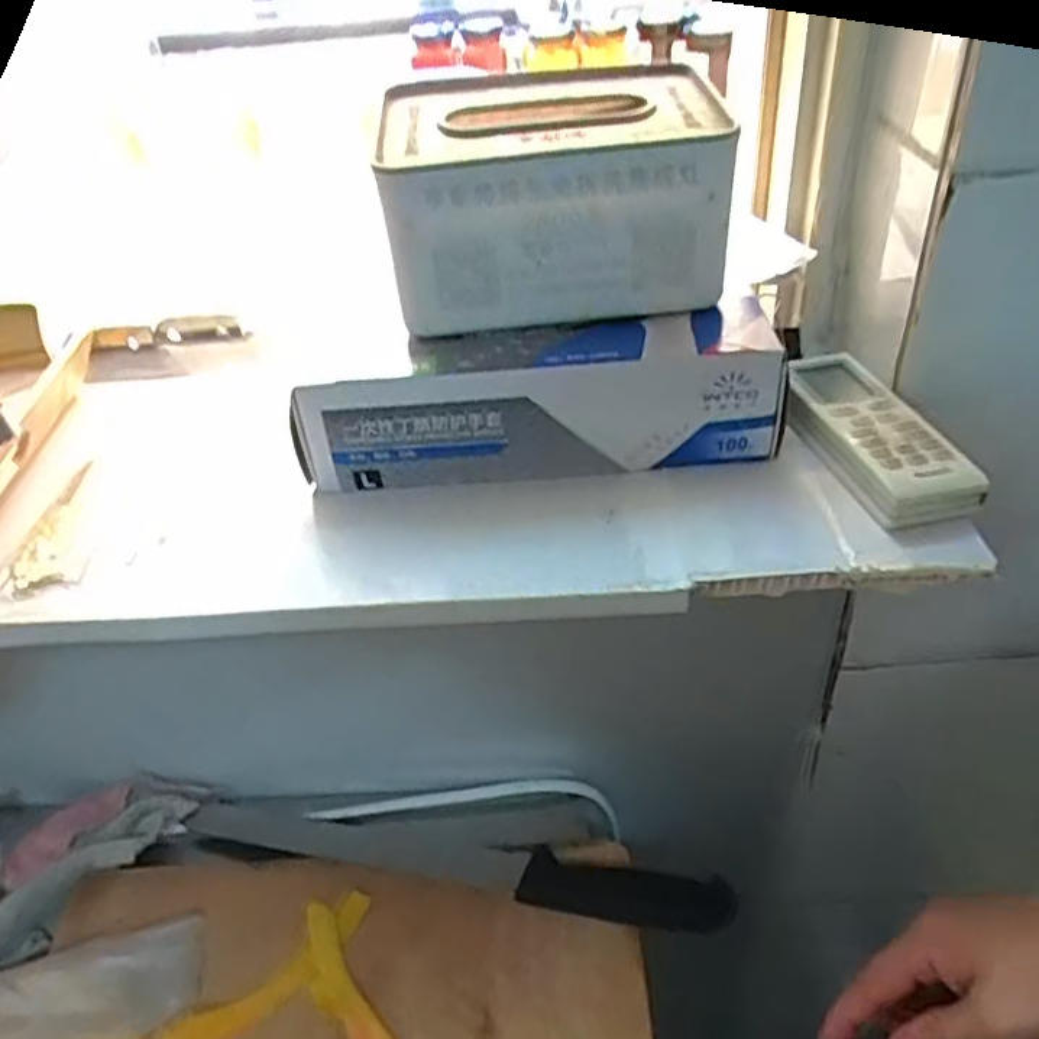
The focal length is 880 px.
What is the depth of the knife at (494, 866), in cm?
55.4
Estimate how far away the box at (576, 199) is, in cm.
43.1
